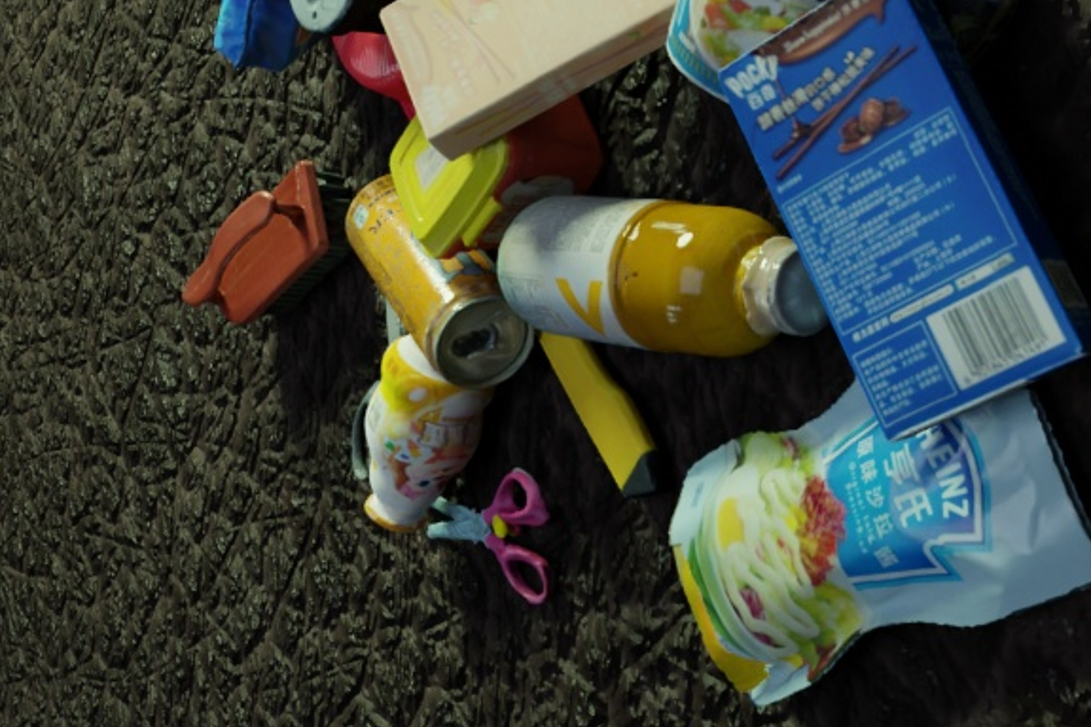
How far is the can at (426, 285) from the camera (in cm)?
93.2
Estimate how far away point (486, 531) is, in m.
0.927
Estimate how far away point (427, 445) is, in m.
0.914
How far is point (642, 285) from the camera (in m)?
0.742
